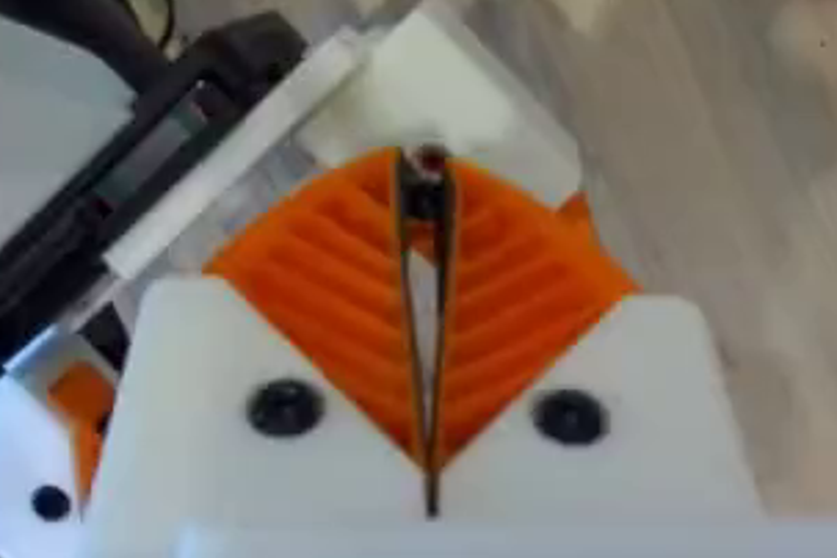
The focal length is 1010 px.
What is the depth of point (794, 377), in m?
0.393
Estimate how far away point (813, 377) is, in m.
0.392
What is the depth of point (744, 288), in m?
0.389
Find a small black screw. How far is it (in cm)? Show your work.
Pixel: (285, 407)
Opposite edges: (247, 408), (321, 408)
Size in the image = 321 - 247 = 74 px
True size ≈ 1.0 cm
Depth = focal length * true size / size in the image = 1010 * 1.0 / 74 = 13.6 cm
